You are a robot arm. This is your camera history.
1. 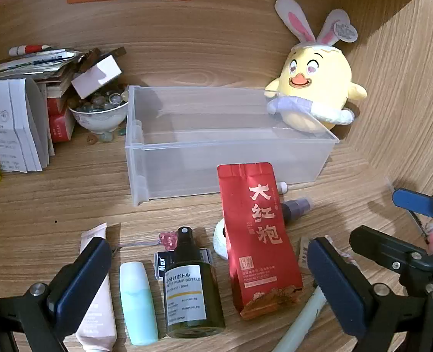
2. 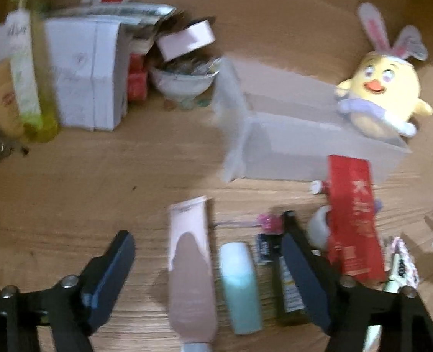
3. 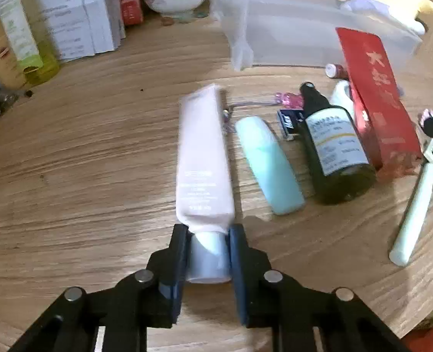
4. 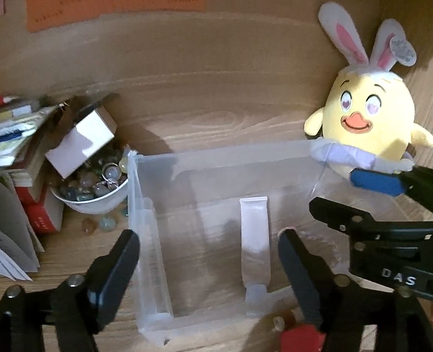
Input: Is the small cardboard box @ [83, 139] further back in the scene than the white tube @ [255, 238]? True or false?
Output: False
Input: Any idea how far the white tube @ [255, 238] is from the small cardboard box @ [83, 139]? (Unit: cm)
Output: 20.0 centimeters
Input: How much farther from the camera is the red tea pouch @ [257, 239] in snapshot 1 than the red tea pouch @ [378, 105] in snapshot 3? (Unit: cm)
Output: 4.6 centimeters
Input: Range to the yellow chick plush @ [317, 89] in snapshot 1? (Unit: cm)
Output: 36.3 centimeters
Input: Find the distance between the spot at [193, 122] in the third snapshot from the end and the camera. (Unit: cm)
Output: 31.0 centimeters
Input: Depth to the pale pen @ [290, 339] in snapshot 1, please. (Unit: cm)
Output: 14.4 centimeters
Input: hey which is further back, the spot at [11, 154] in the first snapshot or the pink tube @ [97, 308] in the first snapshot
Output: The spot at [11, 154] in the first snapshot
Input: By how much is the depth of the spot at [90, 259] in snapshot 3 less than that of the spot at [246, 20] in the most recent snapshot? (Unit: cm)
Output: 12.7 centimeters
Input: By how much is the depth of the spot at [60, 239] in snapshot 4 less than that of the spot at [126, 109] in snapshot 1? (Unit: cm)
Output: 10.5 centimeters
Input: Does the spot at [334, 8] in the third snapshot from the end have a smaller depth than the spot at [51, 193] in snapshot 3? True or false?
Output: False
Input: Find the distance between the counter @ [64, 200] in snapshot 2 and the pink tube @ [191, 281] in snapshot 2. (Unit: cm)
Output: 13.7 centimeters
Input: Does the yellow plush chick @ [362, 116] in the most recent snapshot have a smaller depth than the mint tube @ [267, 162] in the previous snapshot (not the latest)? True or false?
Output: False
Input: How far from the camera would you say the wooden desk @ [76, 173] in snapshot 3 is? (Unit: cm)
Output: 15.0 centimeters
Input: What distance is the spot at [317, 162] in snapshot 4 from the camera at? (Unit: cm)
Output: 30.8 centimeters
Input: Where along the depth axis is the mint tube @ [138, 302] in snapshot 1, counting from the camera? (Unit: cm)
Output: 15.5 centimeters
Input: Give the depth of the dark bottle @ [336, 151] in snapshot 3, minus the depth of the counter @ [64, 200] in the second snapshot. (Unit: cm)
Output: -6.6 centimeters
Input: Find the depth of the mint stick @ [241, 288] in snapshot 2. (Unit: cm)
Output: 15.2 centimeters
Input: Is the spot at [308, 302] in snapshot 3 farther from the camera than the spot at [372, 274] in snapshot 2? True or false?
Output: False
